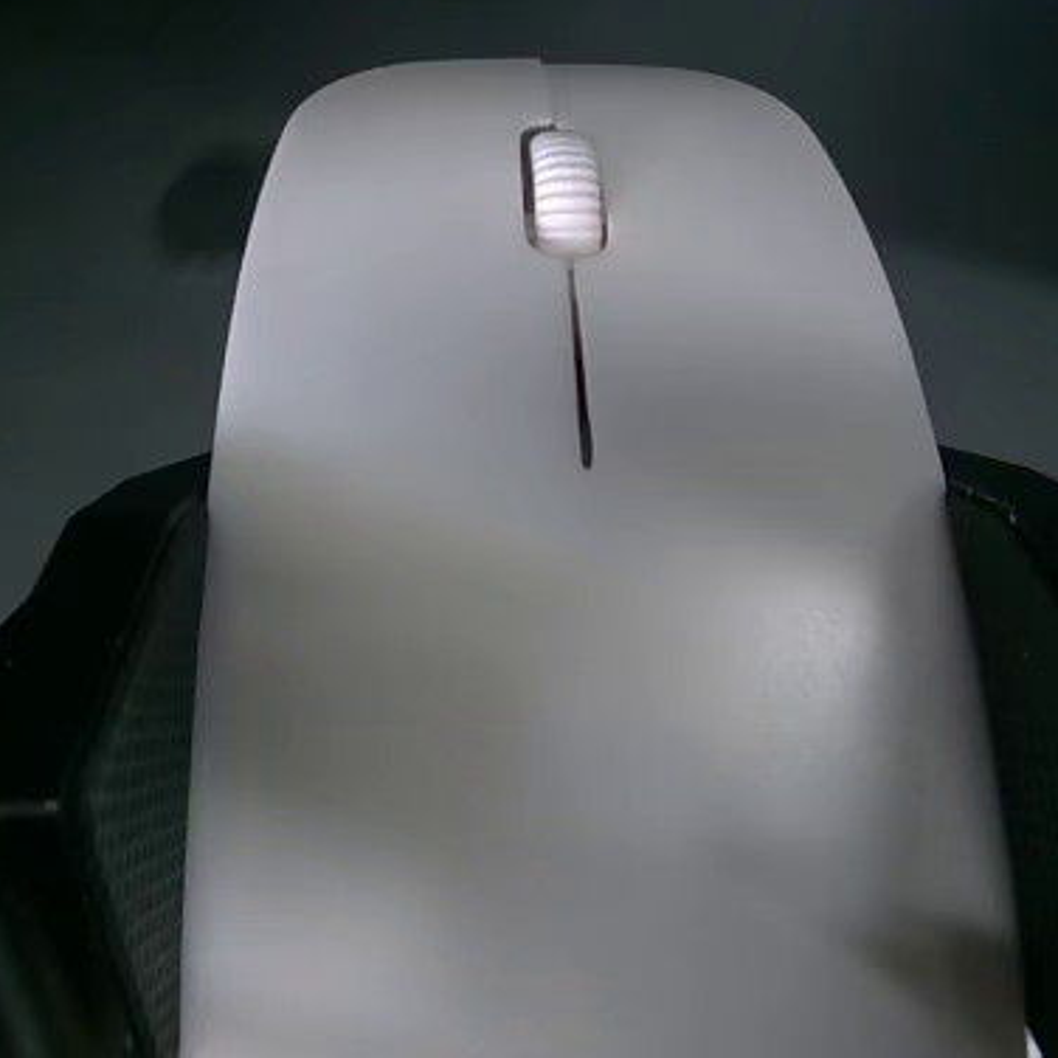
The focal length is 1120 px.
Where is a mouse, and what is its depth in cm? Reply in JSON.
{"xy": [592, 749], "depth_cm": 7.3}
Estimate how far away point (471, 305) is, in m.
0.09
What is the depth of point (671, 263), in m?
0.09
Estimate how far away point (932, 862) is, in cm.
7.2
